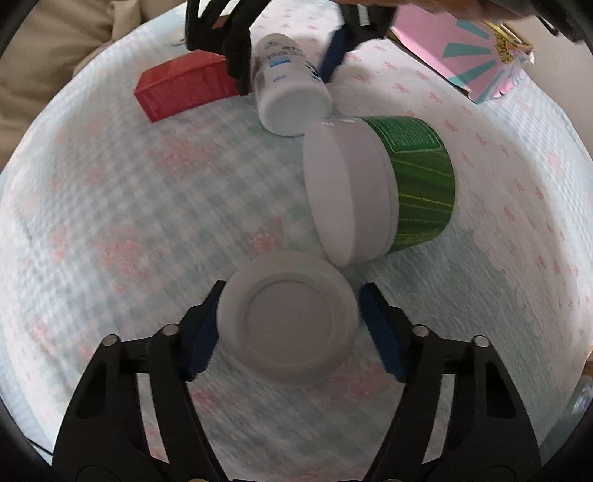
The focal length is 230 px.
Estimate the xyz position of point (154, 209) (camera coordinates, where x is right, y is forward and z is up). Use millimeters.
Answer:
(-97, 135, 15)

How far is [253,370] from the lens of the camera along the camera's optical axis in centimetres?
7.9

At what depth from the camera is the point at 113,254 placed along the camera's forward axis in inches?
4.92

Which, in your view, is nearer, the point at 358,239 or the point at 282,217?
the point at 358,239

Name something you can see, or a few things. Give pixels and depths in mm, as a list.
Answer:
- flat white round lid (287, 324): 84 mm
- white cap (377, 193): 81 mm

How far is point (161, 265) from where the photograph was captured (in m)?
0.12

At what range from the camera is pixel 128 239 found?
0.13 metres

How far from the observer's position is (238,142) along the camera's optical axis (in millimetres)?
154

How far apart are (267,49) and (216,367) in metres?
0.23

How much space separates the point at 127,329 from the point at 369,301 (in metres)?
0.15

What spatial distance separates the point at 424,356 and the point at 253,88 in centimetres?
20.6

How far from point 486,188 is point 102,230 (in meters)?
0.31

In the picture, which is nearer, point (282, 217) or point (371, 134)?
point (371, 134)

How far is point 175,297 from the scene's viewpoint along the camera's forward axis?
118 mm

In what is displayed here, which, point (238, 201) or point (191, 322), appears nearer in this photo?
point (191, 322)

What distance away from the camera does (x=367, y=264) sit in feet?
0.40

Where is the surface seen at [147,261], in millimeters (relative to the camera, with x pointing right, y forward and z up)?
(-96, 124, -20)

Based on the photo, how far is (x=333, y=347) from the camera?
0.08 metres
